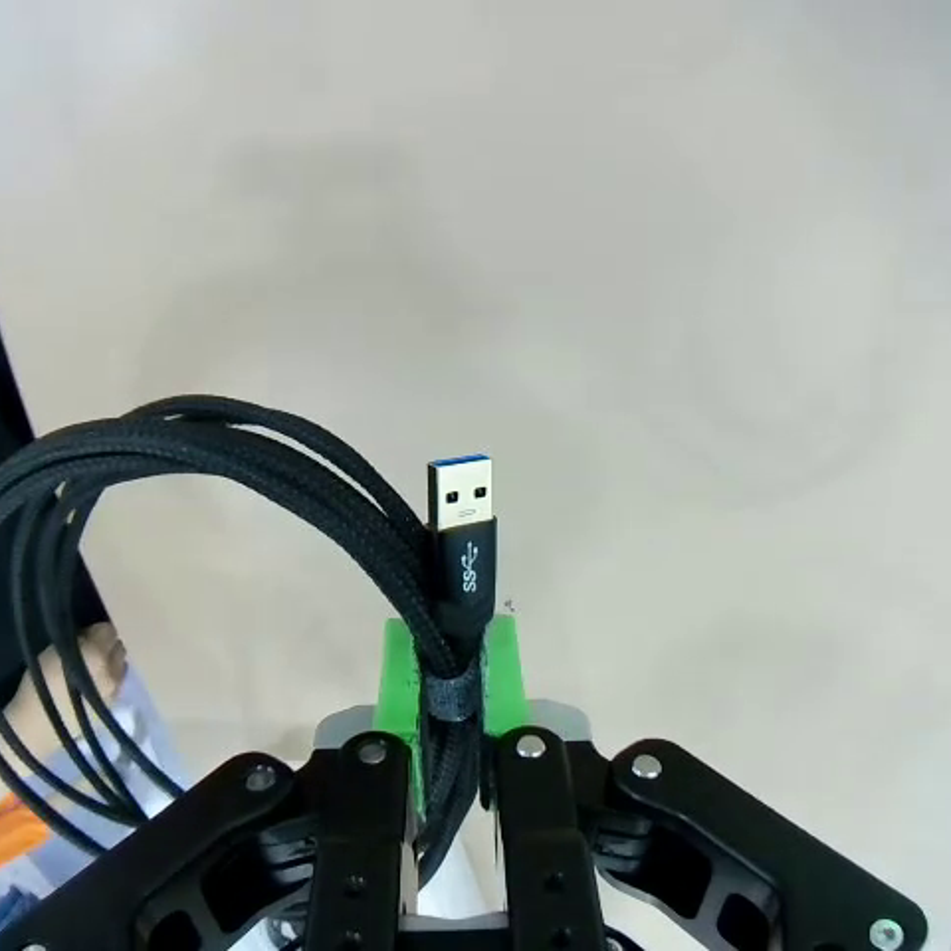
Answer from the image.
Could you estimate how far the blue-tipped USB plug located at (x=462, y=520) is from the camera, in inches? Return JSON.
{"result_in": 5.1}
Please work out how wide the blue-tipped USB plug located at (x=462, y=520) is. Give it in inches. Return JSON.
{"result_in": 0.5}
